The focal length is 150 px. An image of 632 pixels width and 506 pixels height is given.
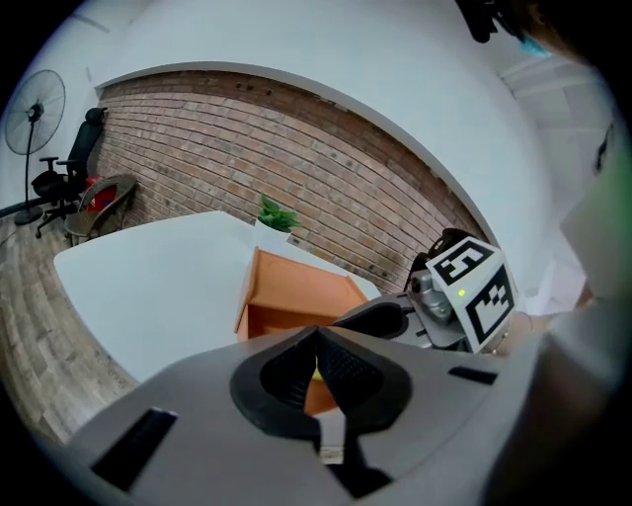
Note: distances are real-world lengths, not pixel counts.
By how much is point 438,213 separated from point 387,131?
22.45 inches

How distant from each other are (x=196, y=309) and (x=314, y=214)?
64.7 centimetres

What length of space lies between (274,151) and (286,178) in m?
0.150

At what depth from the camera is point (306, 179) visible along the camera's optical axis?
685 millimetres

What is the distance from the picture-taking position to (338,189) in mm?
704

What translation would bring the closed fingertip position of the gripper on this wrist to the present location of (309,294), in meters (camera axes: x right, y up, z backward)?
(-0.020, -0.021, -0.147)

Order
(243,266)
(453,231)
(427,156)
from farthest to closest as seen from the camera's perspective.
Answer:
1. (427,156)
2. (453,231)
3. (243,266)

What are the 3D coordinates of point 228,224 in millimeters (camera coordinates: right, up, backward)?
(-336, 104, -520)

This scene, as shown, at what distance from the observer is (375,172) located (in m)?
0.678

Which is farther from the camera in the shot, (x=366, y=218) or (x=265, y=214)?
(x=366, y=218)

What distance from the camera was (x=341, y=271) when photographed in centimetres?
66.2

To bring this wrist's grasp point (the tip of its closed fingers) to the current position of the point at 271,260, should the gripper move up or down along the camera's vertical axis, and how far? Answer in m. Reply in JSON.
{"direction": "up", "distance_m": 0.037}

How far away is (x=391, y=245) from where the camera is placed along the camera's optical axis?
81.3 cm

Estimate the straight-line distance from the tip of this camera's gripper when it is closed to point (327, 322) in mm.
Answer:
146

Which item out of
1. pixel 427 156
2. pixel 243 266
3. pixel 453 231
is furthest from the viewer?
pixel 427 156

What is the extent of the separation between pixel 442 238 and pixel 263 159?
2.906 feet

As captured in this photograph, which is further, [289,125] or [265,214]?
[289,125]

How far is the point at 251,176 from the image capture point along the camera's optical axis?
2.190 feet

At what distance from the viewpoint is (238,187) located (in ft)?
2.236

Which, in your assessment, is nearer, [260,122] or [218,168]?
[260,122]

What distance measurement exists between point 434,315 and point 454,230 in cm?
57.8

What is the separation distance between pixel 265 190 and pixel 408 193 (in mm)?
761

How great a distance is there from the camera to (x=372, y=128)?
0.600 m

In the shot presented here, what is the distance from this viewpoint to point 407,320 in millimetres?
136

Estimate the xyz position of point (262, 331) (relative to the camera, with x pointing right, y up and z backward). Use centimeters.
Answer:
(-8.3, -12.3, -20.7)

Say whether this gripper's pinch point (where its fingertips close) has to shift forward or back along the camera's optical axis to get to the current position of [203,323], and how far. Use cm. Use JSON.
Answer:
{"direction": "forward", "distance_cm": 6.9}

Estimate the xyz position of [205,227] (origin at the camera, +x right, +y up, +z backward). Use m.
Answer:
(-0.355, 0.078, -0.413)
